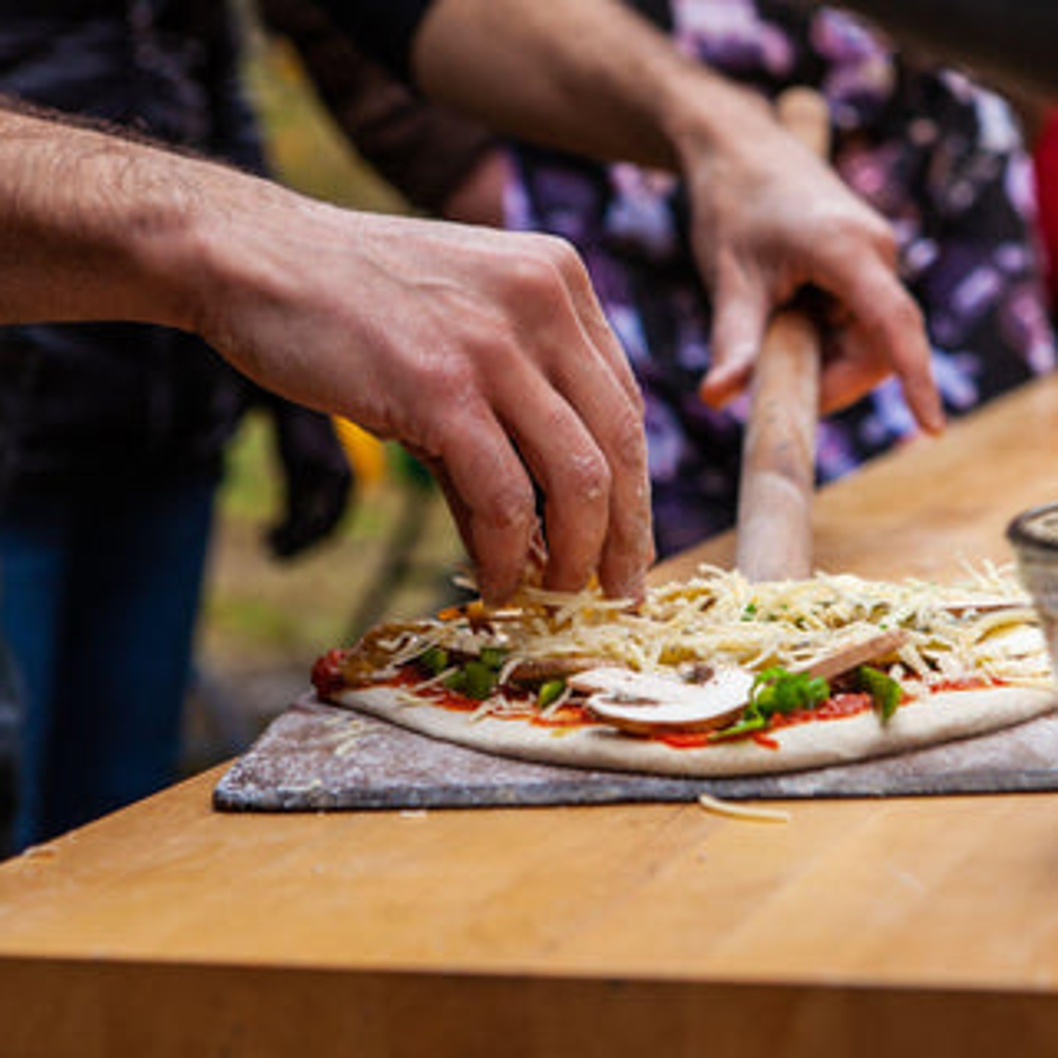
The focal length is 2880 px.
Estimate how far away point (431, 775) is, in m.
1.061
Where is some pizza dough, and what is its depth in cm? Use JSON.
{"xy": [702, 636], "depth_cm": 114.4}
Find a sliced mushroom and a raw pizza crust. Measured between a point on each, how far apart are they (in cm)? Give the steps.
Sliced mushroom: at (666, 699), depth ≈ 107.4 cm
Raw pizza crust: at (725, 755), depth ≈ 104.1 cm
Offset in the image plane ≈ 2.9 cm
Depth offset = 107.4 - 104.1 = 3.3 cm
Total distance = √(offset in the image plane² + depth offset²) = √(2.9² + 3.3²) = 4.4 cm
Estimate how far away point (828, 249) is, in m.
1.530
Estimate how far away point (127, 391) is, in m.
1.712
